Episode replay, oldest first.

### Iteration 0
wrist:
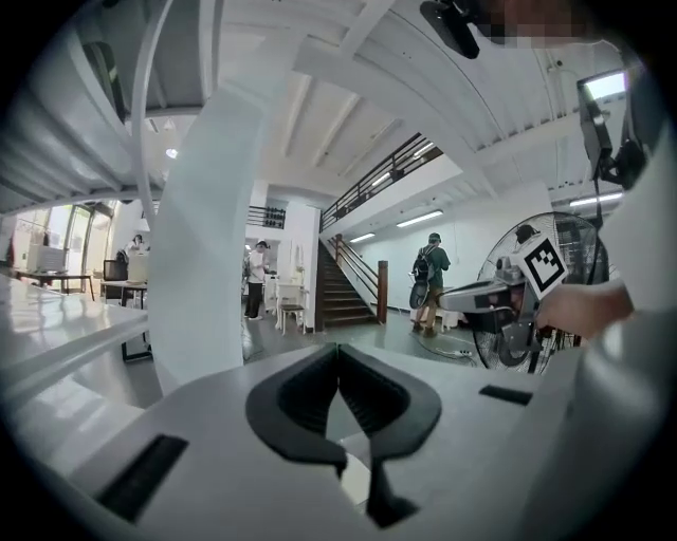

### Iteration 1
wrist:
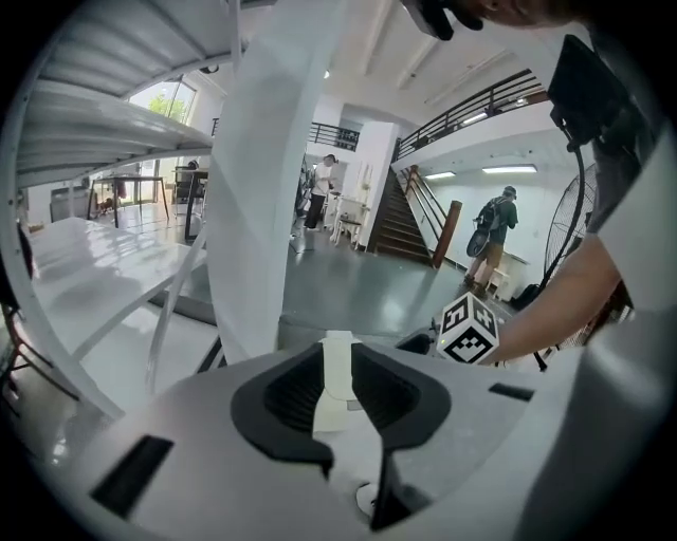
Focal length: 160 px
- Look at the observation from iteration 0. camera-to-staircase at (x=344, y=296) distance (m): 3.81
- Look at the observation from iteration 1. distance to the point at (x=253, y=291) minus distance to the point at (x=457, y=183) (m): -3.30
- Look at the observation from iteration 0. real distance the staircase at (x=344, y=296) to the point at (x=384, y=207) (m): 2.32
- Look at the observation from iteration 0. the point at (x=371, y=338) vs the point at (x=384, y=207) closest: point at (x=371, y=338)
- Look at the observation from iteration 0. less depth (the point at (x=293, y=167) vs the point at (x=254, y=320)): point at (x=254, y=320)
